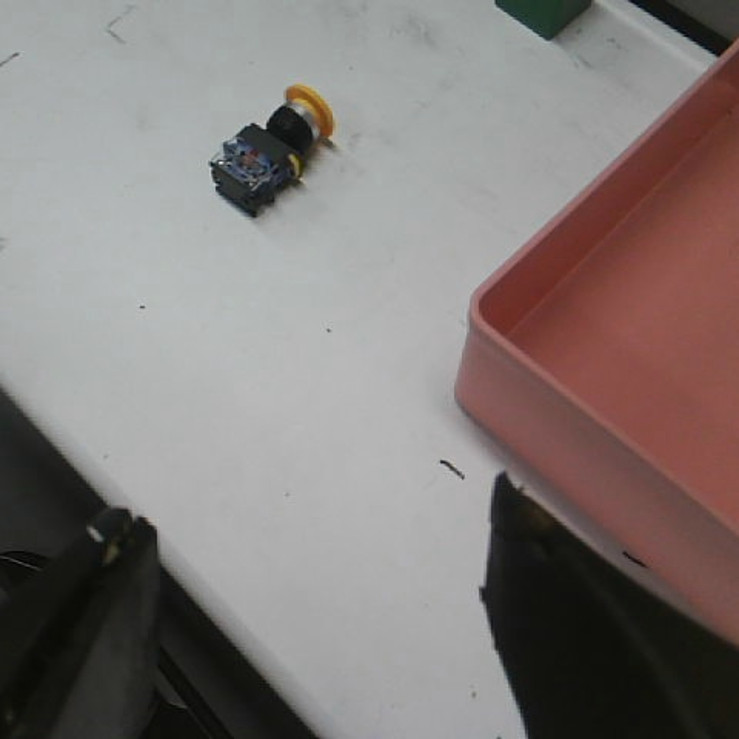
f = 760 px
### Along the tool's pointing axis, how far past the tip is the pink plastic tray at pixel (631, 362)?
~287 mm

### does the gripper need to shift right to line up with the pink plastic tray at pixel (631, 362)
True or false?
True

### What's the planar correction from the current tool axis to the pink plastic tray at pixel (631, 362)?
Right: 172 mm / down: 79 mm

